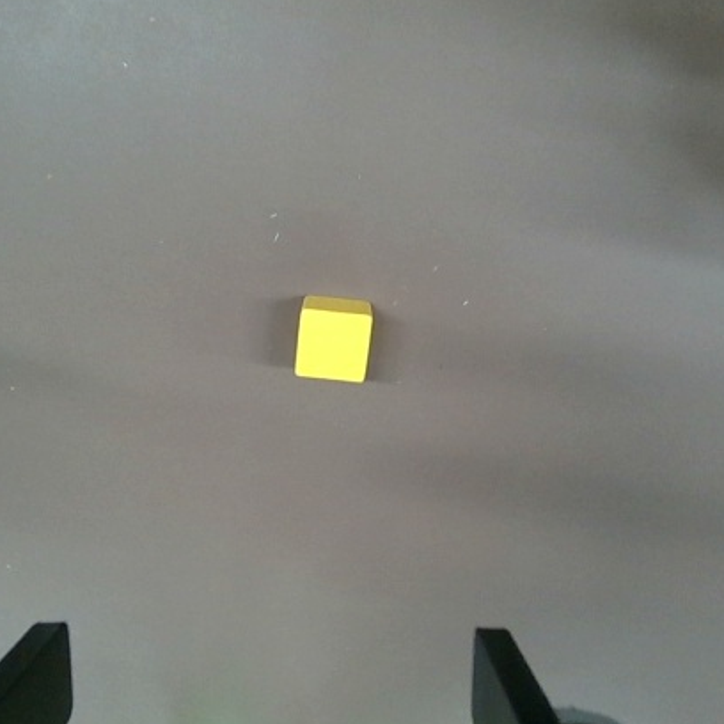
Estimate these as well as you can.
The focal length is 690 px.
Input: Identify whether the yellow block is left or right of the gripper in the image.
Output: right
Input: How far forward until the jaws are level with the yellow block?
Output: 32.3 centimetres
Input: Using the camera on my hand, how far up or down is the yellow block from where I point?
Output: up 5.5 centimetres
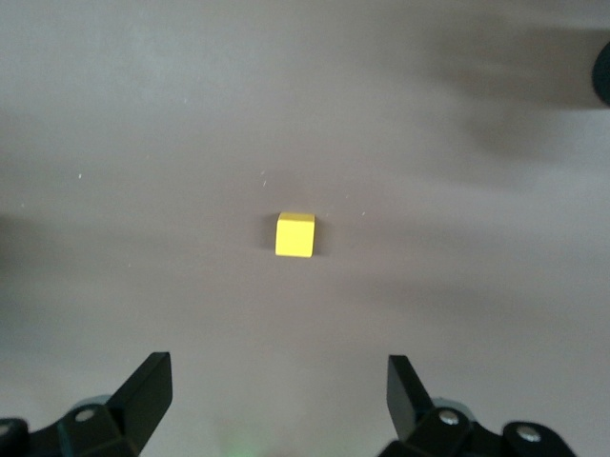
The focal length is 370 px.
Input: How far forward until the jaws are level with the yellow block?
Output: 33.3 centimetres
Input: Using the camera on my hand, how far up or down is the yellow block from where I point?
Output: up 2.4 centimetres
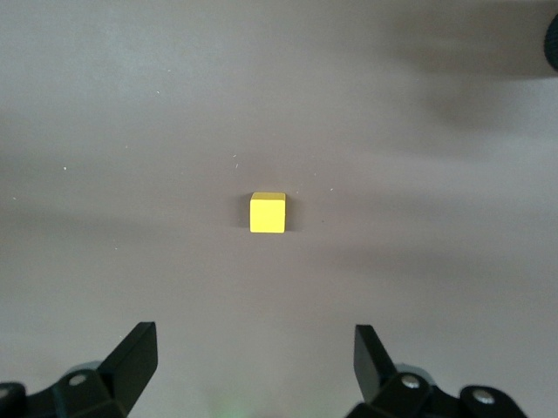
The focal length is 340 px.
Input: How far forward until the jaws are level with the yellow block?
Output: 32.0 centimetres
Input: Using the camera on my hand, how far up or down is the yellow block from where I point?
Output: up 3.0 centimetres
